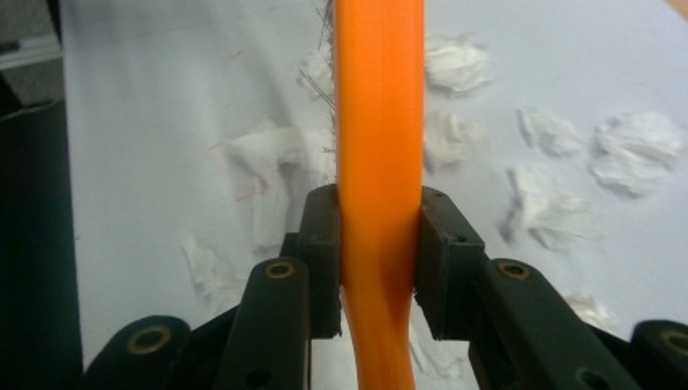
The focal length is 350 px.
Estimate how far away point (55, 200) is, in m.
0.207
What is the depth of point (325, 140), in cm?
23.1
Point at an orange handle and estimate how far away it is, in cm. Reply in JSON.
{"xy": [378, 25], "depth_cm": 8.1}
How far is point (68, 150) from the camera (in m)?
0.221
